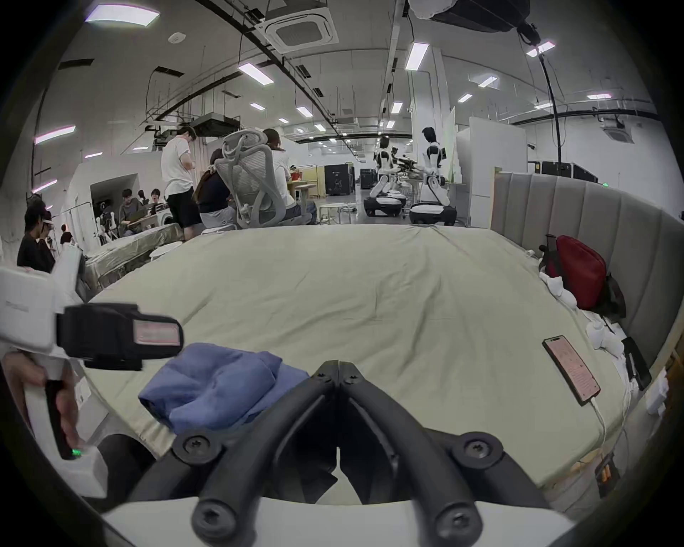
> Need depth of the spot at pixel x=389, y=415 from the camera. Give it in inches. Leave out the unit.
2.4
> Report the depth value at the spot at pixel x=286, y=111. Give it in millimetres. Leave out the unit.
5683
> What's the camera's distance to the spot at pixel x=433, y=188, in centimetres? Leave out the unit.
261.5
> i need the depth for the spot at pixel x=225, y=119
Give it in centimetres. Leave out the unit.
451.9
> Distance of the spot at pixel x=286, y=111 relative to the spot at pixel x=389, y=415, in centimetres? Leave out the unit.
843.3
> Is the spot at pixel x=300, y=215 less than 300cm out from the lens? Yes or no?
yes
